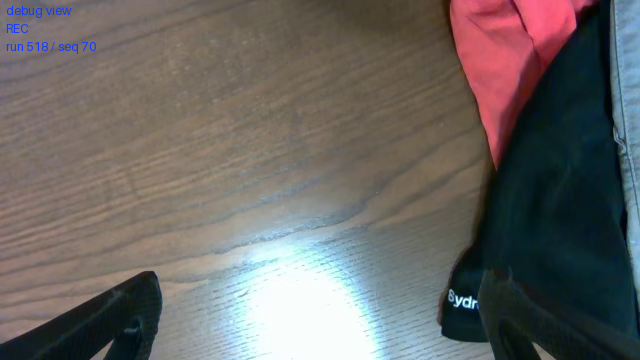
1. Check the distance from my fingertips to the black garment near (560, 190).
218 millimetres
